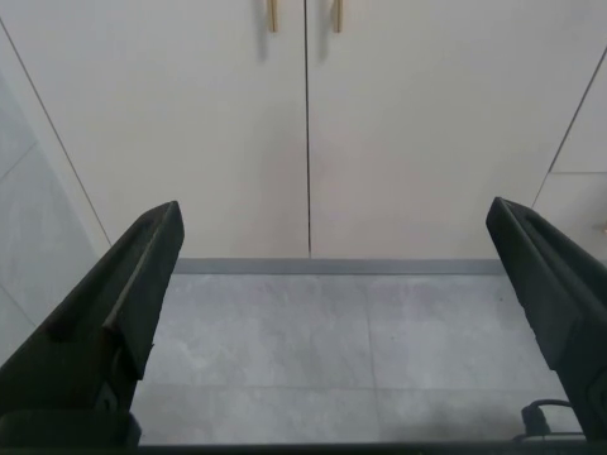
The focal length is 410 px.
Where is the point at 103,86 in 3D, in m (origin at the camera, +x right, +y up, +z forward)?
(-0.295, 0.208, 0.599)

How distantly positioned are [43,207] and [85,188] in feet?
0.27

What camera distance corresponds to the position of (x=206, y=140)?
666 millimetres

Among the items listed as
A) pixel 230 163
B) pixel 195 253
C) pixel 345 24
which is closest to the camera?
pixel 345 24

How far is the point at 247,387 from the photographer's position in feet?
2.64

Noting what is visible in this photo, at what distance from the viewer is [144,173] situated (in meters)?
0.71

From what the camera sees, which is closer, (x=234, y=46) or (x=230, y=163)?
(x=234, y=46)

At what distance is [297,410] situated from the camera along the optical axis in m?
0.77

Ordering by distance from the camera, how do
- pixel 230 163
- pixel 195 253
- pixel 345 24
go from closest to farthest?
pixel 345 24 → pixel 230 163 → pixel 195 253

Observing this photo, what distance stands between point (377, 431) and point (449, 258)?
1.254ft

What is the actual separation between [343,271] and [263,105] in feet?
1.57

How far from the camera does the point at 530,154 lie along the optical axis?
681 mm

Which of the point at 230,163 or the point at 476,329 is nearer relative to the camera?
the point at 230,163

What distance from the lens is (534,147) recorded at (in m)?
0.67

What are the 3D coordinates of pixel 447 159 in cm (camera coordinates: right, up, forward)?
(24.4, 11.5, 69.0)

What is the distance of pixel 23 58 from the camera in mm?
571

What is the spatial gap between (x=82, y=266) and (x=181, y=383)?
0.30 metres

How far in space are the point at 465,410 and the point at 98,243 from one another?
0.80 meters

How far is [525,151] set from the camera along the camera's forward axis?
675 mm

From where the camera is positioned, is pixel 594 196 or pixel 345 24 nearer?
pixel 345 24

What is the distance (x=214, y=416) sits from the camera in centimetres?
76.8

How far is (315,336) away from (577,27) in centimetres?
69.8

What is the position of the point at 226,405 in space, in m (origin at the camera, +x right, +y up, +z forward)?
(-0.149, -0.344, 0.783)
